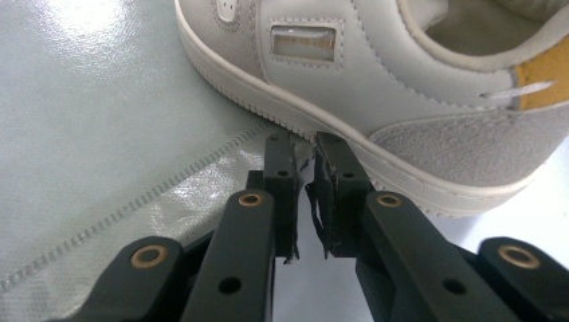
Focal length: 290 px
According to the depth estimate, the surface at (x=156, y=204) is one hundred seven millimetres from the camera.
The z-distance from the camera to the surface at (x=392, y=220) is sixty-eight millimetres.
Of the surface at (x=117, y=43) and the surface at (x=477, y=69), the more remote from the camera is the surface at (x=117, y=43).
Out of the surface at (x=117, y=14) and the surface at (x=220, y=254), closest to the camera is the surface at (x=220, y=254).
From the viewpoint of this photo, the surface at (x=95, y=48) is one hundred thirty-three millimetres away.
